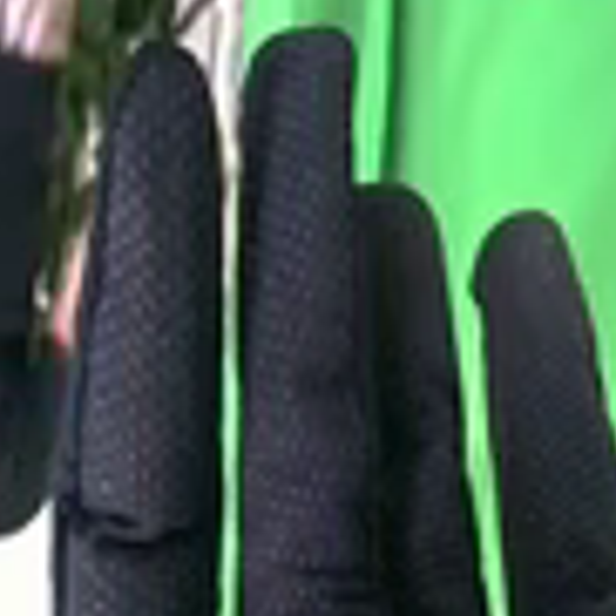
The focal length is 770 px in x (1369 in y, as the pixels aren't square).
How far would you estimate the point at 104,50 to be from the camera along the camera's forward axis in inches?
107.55

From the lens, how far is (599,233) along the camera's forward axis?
112.2 cm

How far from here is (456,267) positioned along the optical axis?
48.47 inches

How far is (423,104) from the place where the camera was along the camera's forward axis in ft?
4.132
